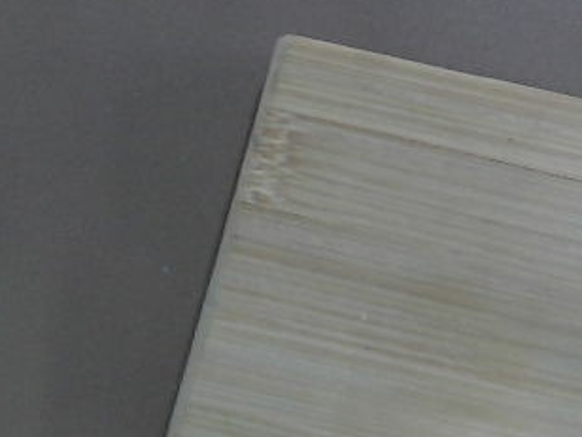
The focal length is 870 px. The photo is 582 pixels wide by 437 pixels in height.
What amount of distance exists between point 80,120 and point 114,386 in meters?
0.065

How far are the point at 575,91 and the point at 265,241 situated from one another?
3.38 inches

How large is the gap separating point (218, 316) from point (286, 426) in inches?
1.11

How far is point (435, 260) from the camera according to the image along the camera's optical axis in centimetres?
19.4

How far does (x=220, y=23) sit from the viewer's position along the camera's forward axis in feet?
0.735

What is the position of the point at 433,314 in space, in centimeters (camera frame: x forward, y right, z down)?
(19.2, 3.2, 2.1)

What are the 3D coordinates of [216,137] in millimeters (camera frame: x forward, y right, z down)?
(220, -18, -20)

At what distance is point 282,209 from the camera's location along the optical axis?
19.9cm

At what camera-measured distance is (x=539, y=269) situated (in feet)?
0.628

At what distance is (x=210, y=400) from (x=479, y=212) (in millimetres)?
72

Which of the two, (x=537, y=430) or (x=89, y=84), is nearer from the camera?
(x=537, y=430)

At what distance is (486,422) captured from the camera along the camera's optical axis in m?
0.188

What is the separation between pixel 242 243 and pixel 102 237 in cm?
3.9

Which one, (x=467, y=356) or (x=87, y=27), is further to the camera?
(x=87, y=27)

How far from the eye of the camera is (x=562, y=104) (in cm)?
19.7

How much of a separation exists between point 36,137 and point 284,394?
0.090m

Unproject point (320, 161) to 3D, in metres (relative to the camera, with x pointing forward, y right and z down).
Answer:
(0.200, 0.007, -0.013)

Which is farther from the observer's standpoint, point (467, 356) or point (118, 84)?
point (118, 84)

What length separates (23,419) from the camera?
0.214m

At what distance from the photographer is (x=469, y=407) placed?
189 mm

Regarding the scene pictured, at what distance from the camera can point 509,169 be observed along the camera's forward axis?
196 millimetres
